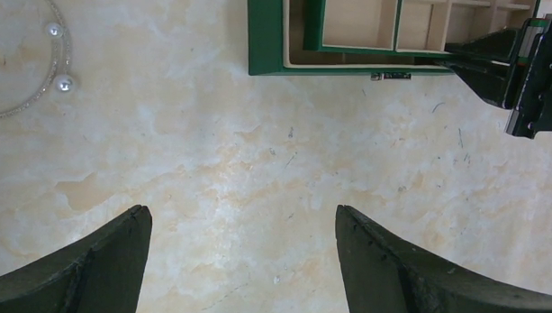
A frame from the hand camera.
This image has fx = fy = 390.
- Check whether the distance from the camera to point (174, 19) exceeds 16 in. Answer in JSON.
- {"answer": false}
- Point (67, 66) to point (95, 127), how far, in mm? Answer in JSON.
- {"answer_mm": 49}
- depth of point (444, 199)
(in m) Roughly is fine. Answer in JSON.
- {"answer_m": 0.48}
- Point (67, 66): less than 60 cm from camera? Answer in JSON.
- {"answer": true}
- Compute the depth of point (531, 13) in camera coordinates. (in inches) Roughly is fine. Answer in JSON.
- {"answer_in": 14}
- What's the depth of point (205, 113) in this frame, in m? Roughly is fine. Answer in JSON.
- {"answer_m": 0.33}
